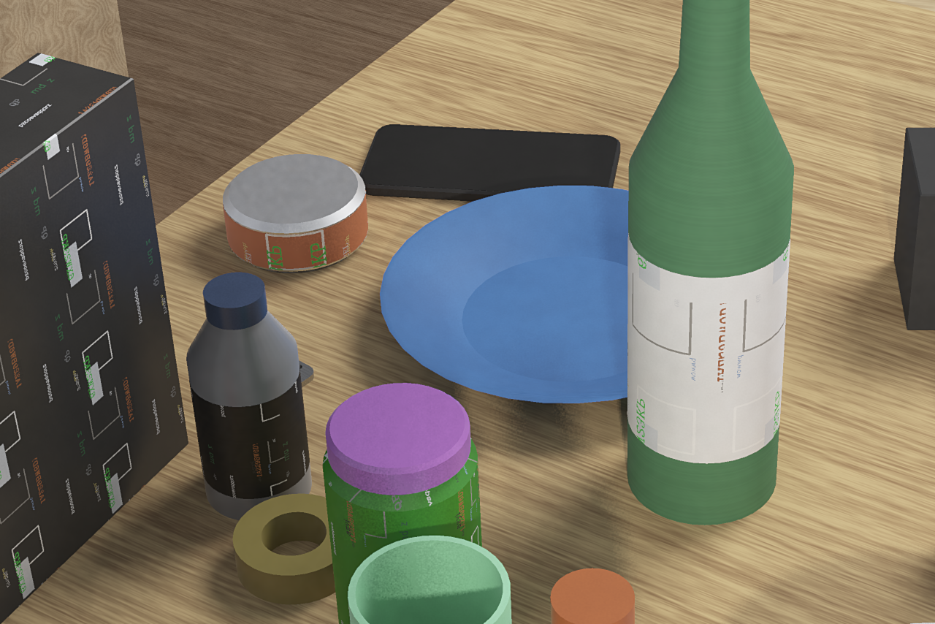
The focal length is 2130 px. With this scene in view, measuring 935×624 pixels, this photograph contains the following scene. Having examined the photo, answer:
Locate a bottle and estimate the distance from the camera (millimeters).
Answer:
(247,399), 1033 millimeters

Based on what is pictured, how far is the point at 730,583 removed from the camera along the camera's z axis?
1.03 metres

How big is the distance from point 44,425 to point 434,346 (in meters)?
0.24

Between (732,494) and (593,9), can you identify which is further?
(593,9)

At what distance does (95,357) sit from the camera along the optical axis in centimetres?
103.4

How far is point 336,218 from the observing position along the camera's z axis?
1.24 m

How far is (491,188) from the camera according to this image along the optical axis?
4.291 ft

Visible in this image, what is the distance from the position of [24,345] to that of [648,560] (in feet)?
1.04

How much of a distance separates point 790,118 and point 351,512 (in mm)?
572

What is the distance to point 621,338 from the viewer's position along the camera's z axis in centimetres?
118.4

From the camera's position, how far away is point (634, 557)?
104.5 cm

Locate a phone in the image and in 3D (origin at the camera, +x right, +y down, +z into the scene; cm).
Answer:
[483, 161], at (1.0, -9.4, 133.3)

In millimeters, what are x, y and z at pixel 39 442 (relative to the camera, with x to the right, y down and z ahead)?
(-203, 62, 1012)

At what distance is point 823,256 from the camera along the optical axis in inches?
49.15

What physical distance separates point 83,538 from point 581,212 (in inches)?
14.57

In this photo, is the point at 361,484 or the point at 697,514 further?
the point at 697,514

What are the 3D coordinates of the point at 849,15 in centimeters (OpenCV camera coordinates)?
(26.6, -20.6, 148.6)

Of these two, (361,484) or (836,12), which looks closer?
(361,484)

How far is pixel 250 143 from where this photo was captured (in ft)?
8.85
